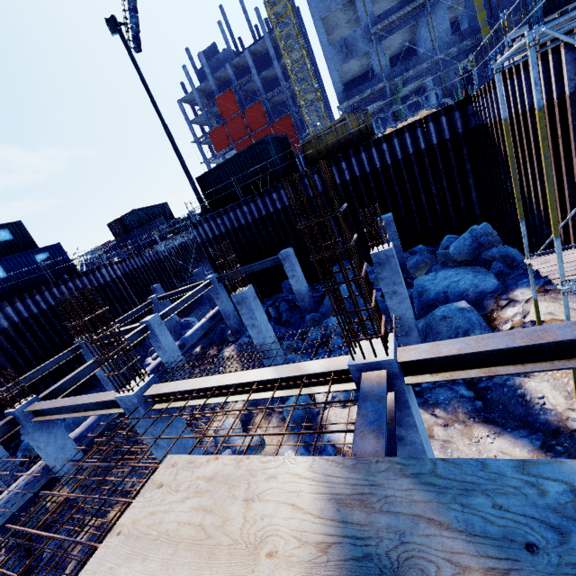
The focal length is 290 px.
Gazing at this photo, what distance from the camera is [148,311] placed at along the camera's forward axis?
28094mm

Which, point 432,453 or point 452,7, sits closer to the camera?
point 432,453

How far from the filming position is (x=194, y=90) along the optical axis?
53375 millimetres

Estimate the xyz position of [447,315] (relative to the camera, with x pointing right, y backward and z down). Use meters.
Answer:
(4.66, -8.41, 0.80)

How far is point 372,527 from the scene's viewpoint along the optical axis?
2102mm

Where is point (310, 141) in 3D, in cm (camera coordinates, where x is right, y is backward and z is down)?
(126, -1644, -835)

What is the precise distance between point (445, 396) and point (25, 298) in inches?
838

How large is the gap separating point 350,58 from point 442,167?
750 inches

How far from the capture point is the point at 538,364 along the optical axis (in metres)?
3.29

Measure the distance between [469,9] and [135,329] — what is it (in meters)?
31.9

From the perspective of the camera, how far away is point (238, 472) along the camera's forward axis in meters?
3.04

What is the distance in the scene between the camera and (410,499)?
7.13ft

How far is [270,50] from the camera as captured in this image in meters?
47.2

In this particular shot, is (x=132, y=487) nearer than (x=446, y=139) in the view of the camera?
Yes

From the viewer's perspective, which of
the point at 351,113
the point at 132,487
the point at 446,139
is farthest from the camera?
the point at 351,113

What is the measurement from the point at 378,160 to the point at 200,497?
14509mm

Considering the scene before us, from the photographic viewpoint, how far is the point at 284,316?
16234 millimetres

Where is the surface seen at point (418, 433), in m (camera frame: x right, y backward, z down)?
(1.78, -3.91, 1.97)

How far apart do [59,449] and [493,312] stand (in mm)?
13420

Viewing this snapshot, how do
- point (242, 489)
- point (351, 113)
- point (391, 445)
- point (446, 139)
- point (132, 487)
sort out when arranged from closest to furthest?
point (242, 489) → point (391, 445) → point (132, 487) → point (446, 139) → point (351, 113)

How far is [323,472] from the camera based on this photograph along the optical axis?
2652mm

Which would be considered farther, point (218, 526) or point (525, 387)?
point (525, 387)

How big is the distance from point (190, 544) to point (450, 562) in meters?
2.08
